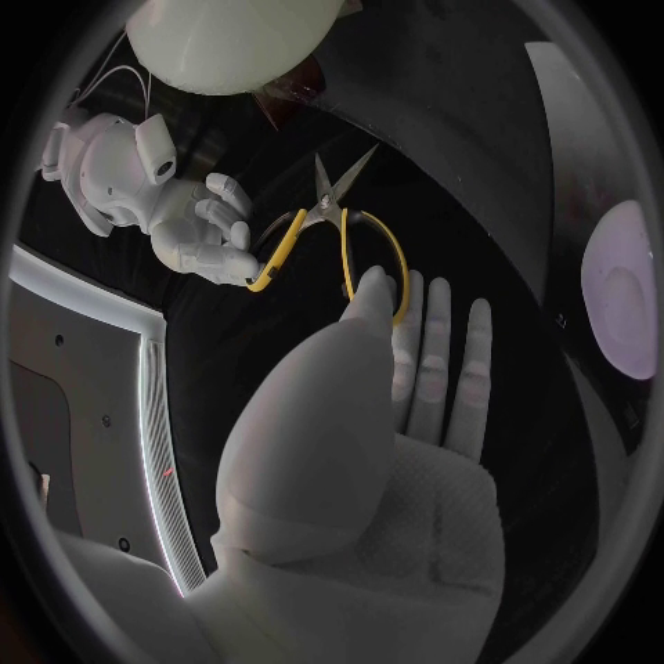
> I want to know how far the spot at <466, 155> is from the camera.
4.3 inches.
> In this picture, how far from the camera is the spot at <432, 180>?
7.1 inches.
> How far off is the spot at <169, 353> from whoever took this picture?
48.4 inches.
